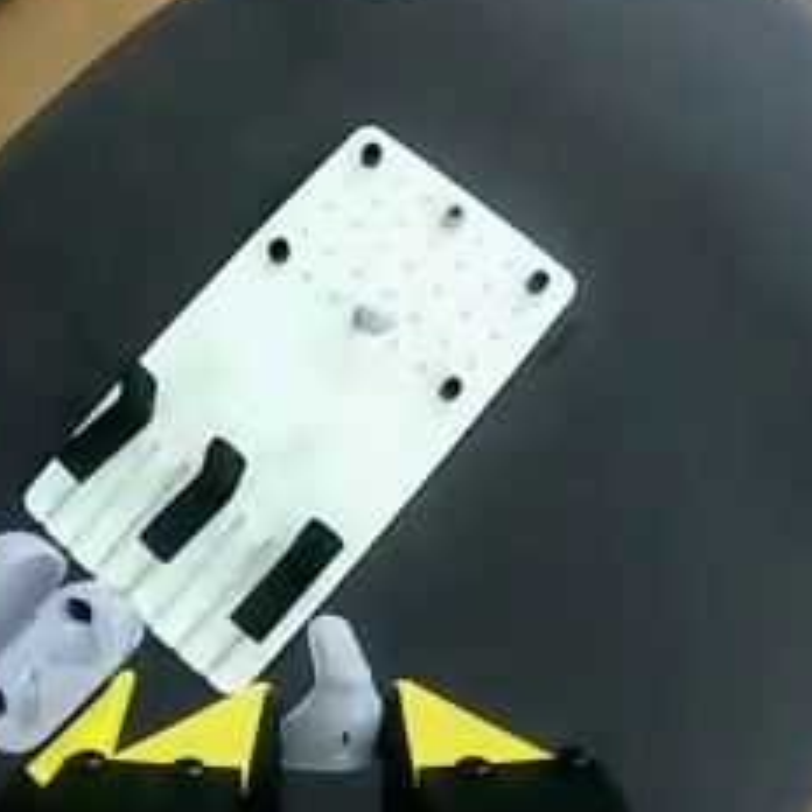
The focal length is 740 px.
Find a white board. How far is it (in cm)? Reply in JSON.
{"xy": [372, 320], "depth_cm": 36.8}
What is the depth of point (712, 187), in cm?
42.3
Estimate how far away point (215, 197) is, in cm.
41.4
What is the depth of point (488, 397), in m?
0.392
